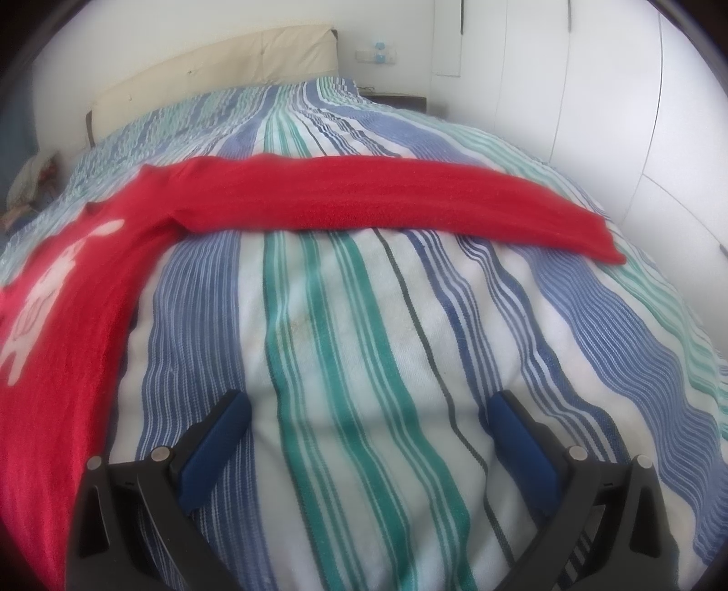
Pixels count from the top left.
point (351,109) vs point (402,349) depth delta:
349 mm
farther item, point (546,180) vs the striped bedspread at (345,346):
point (546,180)
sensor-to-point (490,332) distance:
108 mm
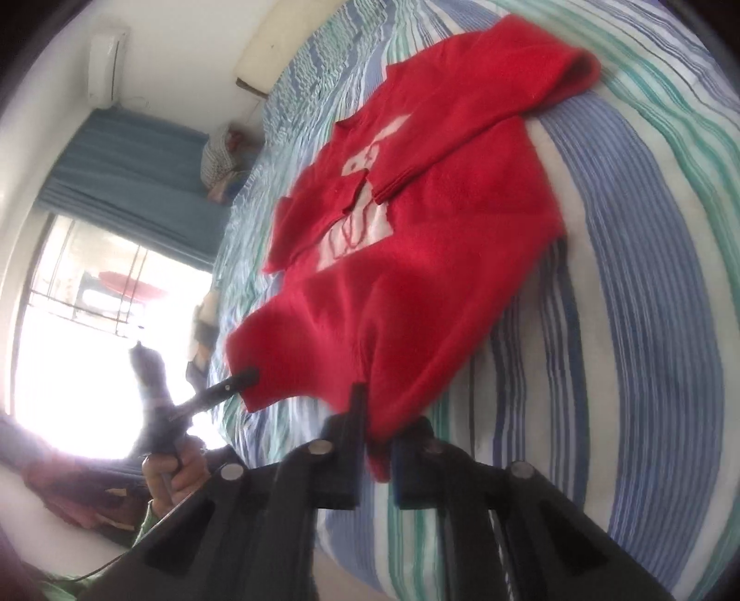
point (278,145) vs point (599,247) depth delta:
825 mm
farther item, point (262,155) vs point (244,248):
point (262,155)
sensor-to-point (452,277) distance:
115 mm
